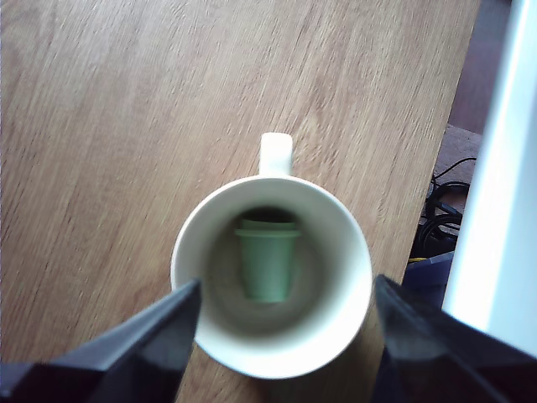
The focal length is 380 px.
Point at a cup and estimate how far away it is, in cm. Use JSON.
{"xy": [343, 243], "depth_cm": 17.5}
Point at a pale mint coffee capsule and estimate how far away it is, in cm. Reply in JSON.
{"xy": [267, 264], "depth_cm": 20.3}
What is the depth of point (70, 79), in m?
0.248
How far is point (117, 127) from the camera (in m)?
0.245
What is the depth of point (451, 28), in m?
0.274
